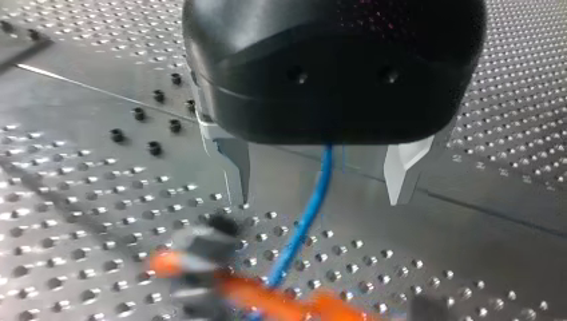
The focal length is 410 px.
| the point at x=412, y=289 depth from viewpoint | 9.8 inches. |
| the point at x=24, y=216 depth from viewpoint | 9.6 inches. |
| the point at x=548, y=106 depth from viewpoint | 17.5 inches. |
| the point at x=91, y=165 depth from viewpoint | 11.1 inches. |
